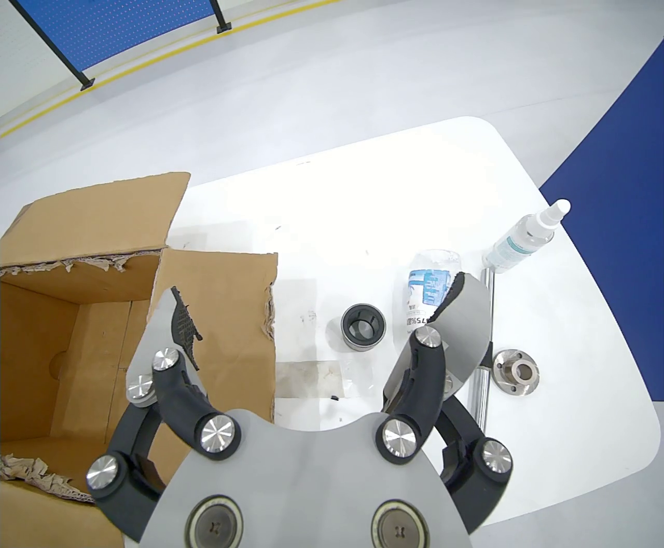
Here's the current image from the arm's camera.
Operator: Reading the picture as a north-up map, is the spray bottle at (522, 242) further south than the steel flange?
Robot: no
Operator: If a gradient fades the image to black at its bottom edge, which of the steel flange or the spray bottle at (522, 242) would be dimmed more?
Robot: the steel flange
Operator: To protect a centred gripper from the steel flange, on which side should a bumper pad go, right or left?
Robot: right
